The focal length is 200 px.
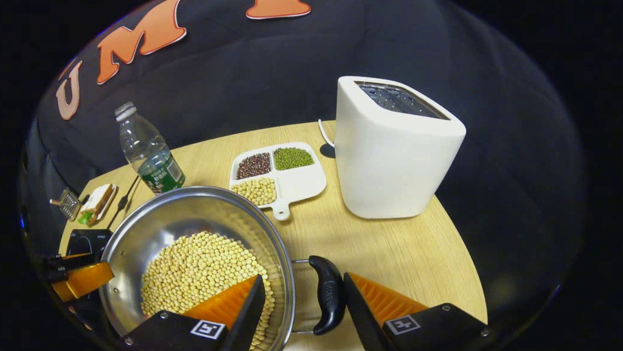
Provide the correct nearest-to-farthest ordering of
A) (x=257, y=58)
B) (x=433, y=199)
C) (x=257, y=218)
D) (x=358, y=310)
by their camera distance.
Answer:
1. (x=358, y=310)
2. (x=257, y=218)
3. (x=433, y=199)
4. (x=257, y=58)

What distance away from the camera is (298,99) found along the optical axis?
1.791ft

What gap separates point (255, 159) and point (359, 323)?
36.6 cm

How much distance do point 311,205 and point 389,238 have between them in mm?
130

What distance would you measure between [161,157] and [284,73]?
1.406ft

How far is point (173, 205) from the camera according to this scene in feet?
0.673

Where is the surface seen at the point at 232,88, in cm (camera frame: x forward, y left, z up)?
(48.0, 22.7, 30.1)

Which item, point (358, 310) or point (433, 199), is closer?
point (358, 310)

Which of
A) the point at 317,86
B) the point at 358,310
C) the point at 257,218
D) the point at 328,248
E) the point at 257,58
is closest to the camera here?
the point at 358,310

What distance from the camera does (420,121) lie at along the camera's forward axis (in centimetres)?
15.4

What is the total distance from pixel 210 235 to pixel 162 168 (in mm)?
133

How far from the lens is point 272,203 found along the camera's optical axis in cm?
27.4

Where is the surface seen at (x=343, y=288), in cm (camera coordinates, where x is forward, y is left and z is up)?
(11.7, -2.6, -9.4)

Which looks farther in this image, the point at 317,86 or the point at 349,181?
the point at 317,86

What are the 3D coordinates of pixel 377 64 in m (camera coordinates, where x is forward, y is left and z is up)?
(0.476, -0.211, 0.400)

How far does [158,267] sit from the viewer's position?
0.569 ft

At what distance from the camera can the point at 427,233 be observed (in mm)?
233

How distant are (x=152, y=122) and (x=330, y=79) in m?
0.602

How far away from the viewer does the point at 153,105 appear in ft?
1.363

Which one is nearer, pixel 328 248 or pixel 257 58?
pixel 328 248

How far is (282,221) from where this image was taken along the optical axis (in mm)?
267

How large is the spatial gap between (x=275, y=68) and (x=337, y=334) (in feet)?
2.124

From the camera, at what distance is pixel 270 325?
0.129 meters
